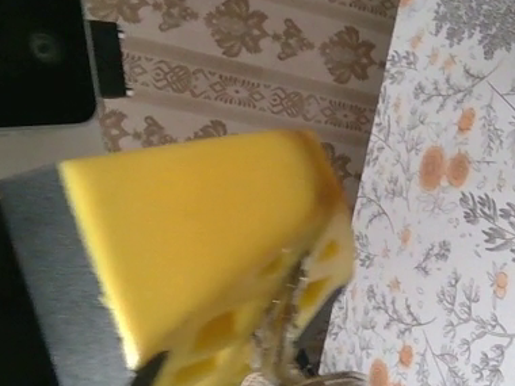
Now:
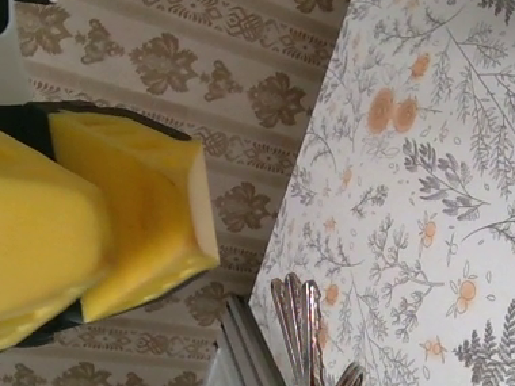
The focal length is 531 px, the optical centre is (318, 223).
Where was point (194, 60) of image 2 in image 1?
hidden
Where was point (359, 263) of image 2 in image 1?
[431, 321]
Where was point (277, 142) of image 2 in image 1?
hidden
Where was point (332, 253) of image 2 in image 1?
[401, 314]
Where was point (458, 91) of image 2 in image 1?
[510, 140]
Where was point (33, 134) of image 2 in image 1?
moved
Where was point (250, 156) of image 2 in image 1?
hidden
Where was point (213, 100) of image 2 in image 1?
hidden
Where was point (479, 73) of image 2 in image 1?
out of view
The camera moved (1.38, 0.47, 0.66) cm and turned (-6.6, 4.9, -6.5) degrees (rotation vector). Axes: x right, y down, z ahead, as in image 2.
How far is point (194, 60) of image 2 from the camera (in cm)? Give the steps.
Same point in image 1: hidden, so can't triangulate
Depth by eye ≈ 59.7 cm
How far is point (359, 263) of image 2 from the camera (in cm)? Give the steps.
Same point in image 1: (431, 321)
Lens distortion: small
Without the rotation = (431, 321) rotated by (6.6, -4.9, 6.5) degrees = (375, 267)
Parallax in x = 375 - 359 = 16 px
Pixels from centre = 375 - 318 = 57 px
Depth = (focal length · move right - pixels from centre · move ahead) / parallax = (531 · 1.38 - 57 · 0.66) / 16 = (732.78 - 37.62) / 16 = 695.16 / 16 = 43.4 cm
